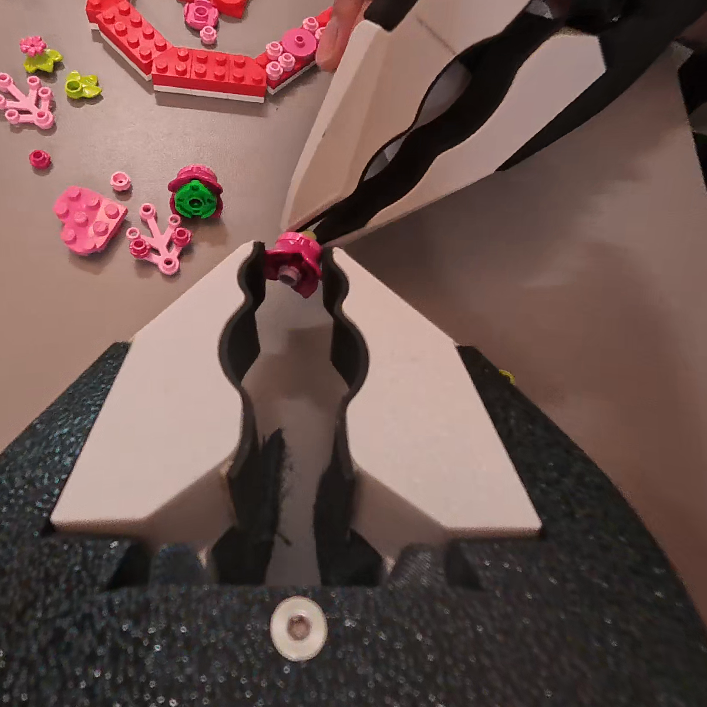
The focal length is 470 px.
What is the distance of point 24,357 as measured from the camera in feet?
0.492

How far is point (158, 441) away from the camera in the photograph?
73 mm

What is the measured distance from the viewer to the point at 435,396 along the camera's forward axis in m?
0.088

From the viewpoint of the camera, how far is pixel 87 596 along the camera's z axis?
0.182ft

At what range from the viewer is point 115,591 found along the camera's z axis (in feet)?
0.190

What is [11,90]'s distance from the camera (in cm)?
16.3

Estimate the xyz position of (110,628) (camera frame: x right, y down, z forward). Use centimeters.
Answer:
(-2.6, 2.8, 5.0)

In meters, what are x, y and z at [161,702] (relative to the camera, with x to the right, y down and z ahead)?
(-0.019, 0.032, 0.047)

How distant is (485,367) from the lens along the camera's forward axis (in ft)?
0.311

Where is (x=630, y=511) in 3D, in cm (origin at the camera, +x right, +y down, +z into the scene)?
(3.7, 2.1, 7.4)

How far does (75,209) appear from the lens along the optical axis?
0.159m

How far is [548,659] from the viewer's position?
5.5 centimetres
